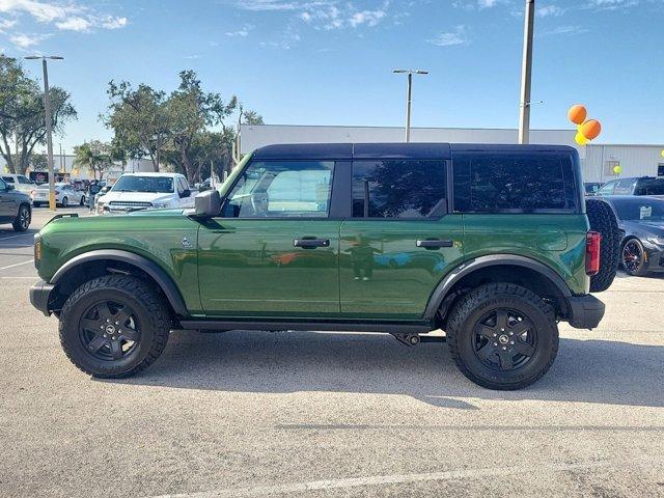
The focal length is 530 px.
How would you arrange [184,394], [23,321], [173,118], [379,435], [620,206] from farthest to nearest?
1. [173,118]
2. [620,206]
3. [23,321]
4. [184,394]
5. [379,435]

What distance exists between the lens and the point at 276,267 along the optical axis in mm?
4152

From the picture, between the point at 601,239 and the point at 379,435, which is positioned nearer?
the point at 379,435

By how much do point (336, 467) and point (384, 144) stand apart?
2487mm

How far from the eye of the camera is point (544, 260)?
13.2ft

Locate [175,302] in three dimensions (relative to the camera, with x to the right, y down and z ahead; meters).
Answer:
(-1.26, 0.43, 4.25)

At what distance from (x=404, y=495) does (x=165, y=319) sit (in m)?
2.44

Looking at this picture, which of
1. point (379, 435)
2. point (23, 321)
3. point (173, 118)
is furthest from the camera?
point (173, 118)

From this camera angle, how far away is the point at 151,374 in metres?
4.45

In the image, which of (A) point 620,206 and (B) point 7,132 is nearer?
(A) point 620,206

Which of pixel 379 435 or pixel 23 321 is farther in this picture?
pixel 23 321

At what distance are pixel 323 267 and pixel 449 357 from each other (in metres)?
1.71

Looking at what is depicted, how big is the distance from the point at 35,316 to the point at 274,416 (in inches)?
156

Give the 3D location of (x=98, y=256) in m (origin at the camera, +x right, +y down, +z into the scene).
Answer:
(-1.87, 0.06, 4.22)

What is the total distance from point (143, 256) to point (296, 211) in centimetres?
129

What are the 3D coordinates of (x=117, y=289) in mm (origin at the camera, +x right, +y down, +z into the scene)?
(-1701, 325, 4191)

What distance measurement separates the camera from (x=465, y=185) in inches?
164

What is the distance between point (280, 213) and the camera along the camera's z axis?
4258 mm

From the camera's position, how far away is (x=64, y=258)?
170 inches

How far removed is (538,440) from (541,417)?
366 mm

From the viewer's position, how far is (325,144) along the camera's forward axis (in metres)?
4.32

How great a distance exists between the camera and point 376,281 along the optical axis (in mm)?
4121

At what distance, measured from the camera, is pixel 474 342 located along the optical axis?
4.14 m
